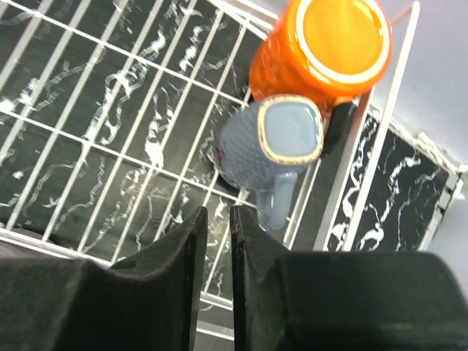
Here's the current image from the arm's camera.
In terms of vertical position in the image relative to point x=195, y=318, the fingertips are further up.
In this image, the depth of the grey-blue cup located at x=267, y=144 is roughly 171 mm.
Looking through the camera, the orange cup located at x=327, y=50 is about 189 mm away.
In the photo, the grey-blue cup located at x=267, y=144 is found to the right of the gripper.
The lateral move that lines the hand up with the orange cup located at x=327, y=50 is 71 mm to the right.
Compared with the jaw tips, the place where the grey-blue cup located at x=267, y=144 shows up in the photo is higher.
